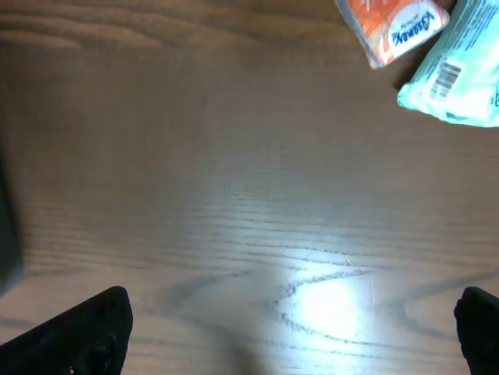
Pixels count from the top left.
- In the approach direction, what's the distance between the fingertips and the orange packet at (393, 25), in cm?
= 16.3
- In the approach direction, what's the distance between the fingertips and the green packet at (455, 90), in cm?
= 15.5
- How much lateral travel brings the tool tip in line with the orange packet at (393, 25), in cm? Use signs: + is right.
= +6.5
- Operator question: how far should I jog the arm left/right and up/down to center on the green packet at (455, 90), in cm? Positive means right and up.
= +10.8, +3.3
